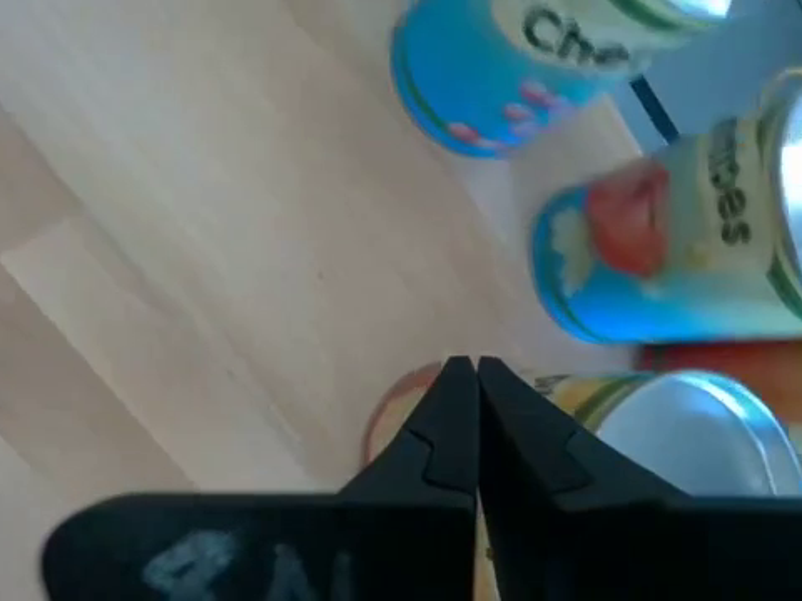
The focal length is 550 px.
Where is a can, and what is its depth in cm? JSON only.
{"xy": [757, 234], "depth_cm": 13.3}
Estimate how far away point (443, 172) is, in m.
0.203
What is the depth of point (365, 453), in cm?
18.0
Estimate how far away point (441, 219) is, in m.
0.201
